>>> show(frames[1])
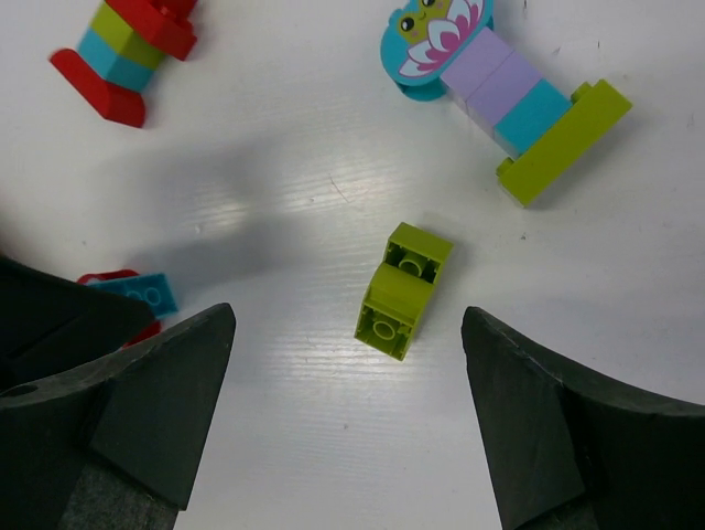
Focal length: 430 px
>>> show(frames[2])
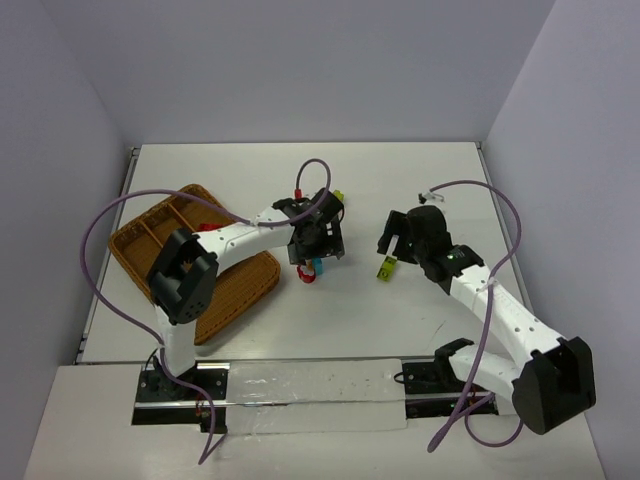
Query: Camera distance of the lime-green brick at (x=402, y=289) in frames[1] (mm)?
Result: 228
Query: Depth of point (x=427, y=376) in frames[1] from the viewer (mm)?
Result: 261
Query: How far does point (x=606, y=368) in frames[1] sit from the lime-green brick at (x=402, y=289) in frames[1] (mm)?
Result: 119
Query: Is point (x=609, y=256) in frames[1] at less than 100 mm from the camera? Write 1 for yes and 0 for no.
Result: 0
